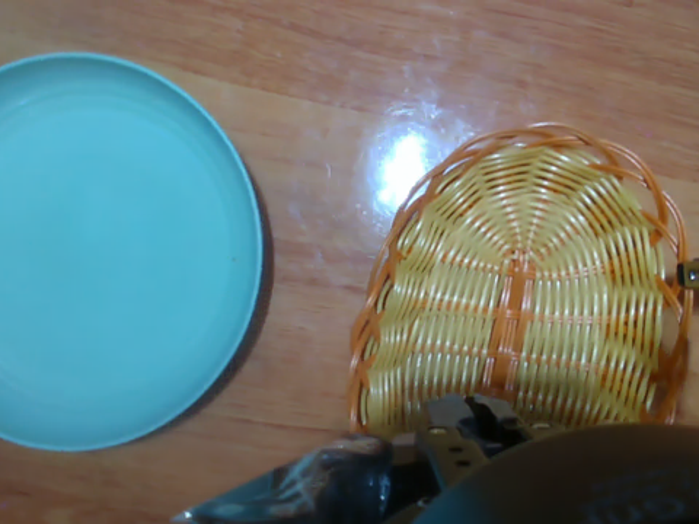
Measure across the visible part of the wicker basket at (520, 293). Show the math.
True size ≈ 13.7 cm
Opposite edges: (370, 283), (664, 270)
Size in pixels = √((664 - 370)² + (283 - 270)²) = 294 px
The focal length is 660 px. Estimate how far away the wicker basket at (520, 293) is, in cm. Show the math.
Depth = focal length × true size / size in pixels = 660 × 13.7 / 294 = 30.8 cm
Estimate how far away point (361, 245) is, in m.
0.35
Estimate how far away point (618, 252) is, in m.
0.32
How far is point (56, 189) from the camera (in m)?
0.36
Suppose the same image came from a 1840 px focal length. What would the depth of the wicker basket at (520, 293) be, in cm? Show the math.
Depth = focal length × true size / size in pixels = 1840 × 13.7 / 294 = 85.7 cm
